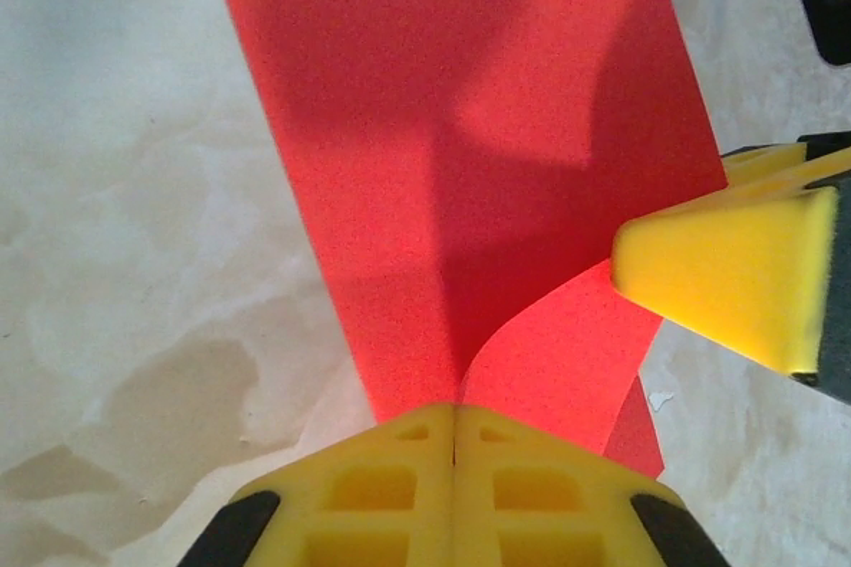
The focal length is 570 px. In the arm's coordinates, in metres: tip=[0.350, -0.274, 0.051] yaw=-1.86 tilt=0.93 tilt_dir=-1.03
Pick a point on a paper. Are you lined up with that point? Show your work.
Paper: at (431, 94)
Where the gripper would land if lowered straight down: (344, 412)
Gap right in the picture: about 0.009 m
Gap up in the picture: about 0.068 m
Picture right, in the arm's axes = (cos(yaw), sin(yaw)) = (cos(-1.86), sin(-1.86)) = (-0.285, -0.958)
Picture up, in the arm's axes = (-sin(yaw), cos(yaw)) = (0.958, -0.285)
Move = gap right * picture right + gap up * picture up = 0.009 * (-0.285, -0.958) + 0.068 * (0.958, -0.285) = (0.063, -0.028) m
New position = tip + move = (0.350, -0.274) + (0.063, -0.028) = (0.413, -0.302) m
Distance to move = sqrt(0.063^2 + (-0.028)^2) = 0.069 m
Lined up (within 0.02 m)? 0.069 >= 0.02, so no
